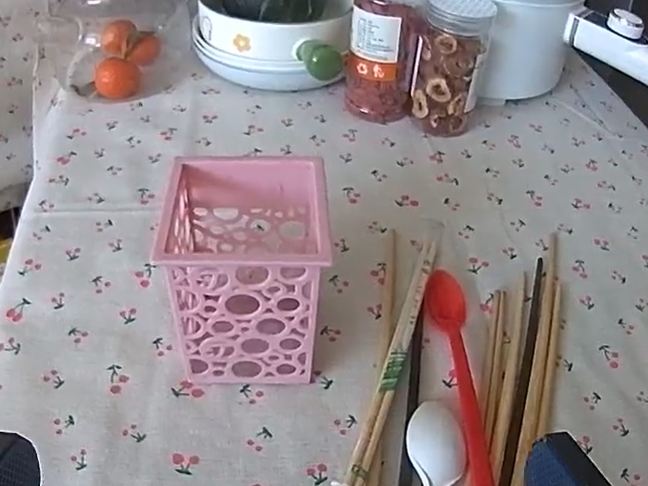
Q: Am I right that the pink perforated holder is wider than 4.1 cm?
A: Yep
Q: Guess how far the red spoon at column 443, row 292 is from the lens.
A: Roughly 35.9 cm
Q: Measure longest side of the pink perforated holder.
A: Roughly 11.9 cm
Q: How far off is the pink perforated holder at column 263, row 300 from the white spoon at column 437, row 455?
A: Roughly 11.5 cm
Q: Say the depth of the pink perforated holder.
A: Roughly 26.6 cm
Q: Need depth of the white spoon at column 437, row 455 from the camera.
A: Roughly 27.1 cm
